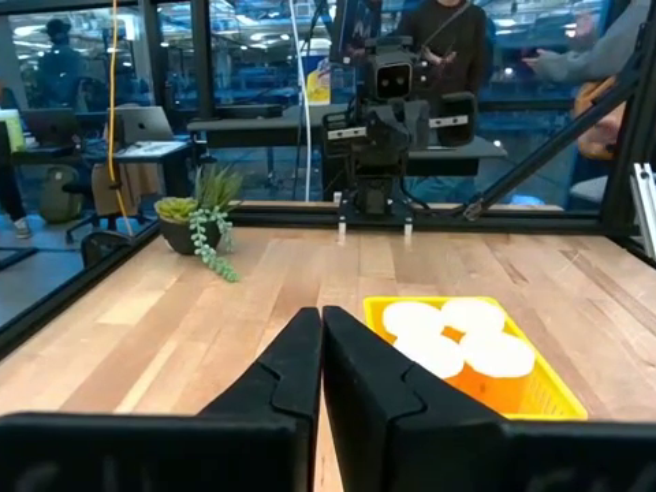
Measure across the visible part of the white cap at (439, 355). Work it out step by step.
Physical size ~ 3.9 cm
Endpoints: (413, 338), (461, 369)
Size in pixels = sqrt((461 - 413)**2 + (369 - 338)**2) = 57 px
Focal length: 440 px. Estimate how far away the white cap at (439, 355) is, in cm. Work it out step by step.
Distance = focal length * physical size / size in pixels = 440 * 3.9 / 57 = 30.1 cm
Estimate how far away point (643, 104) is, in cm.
61.8
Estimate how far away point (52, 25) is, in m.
3.347
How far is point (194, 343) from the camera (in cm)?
44.7
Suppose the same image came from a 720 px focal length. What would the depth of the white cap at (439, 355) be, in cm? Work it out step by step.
Distance = focal length * physical size / size in pixels = 720 * 3.9 / 57 = 49.3 cm
